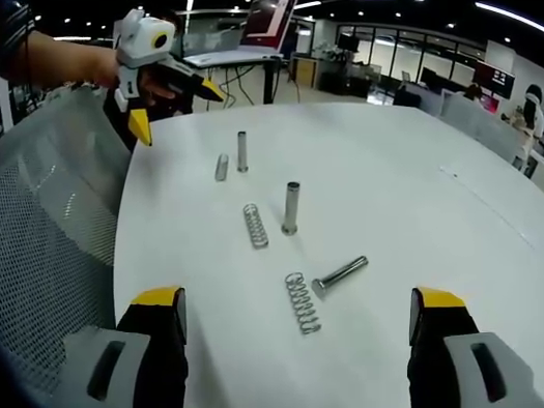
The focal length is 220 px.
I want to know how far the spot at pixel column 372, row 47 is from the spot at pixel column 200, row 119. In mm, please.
5894
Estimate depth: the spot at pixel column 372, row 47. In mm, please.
4122
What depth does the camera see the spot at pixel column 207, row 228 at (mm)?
227
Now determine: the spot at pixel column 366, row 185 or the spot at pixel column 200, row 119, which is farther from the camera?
spot at pixel column 200, row 119
